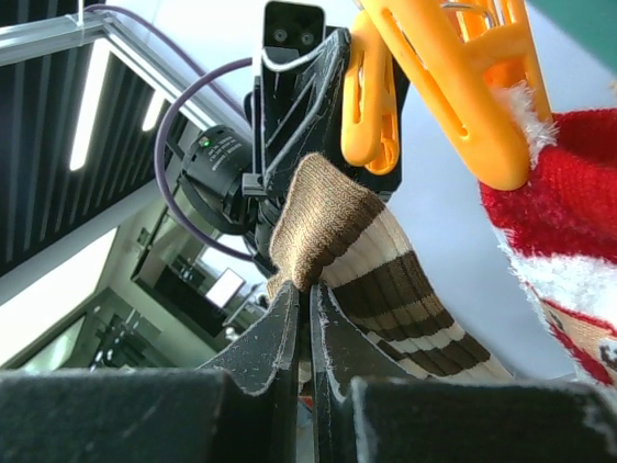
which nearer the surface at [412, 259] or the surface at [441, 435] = The surface at [441, 435]
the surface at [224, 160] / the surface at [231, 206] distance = 0.034 m
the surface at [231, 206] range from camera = 0.320 m
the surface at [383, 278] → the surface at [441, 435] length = 0.112 m
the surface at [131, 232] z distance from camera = 4.381 m
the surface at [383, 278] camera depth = 0.142 m
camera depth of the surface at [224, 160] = 0.316 m
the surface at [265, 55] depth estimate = 0.242 m
